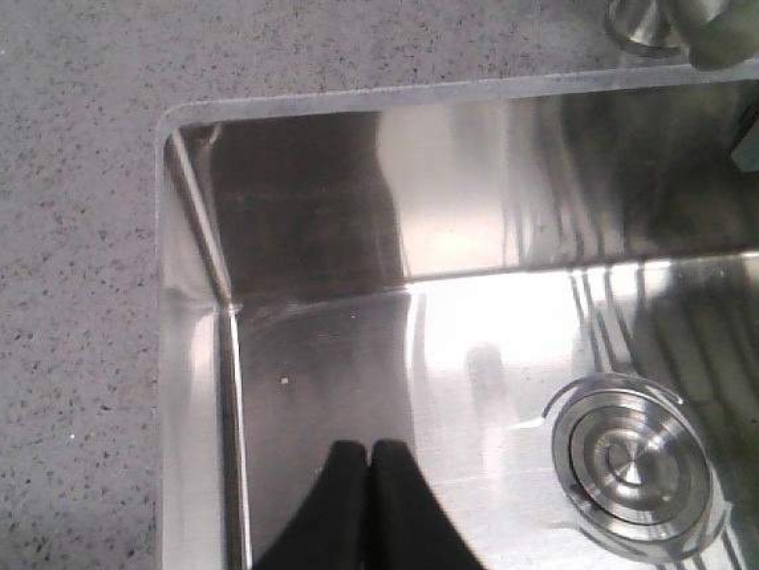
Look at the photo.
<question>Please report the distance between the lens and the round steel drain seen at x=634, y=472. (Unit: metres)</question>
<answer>Approx. 0.471 metres.</answer>
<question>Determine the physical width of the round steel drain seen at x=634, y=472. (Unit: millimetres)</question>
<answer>Approx. 106 millimetres.</answer>
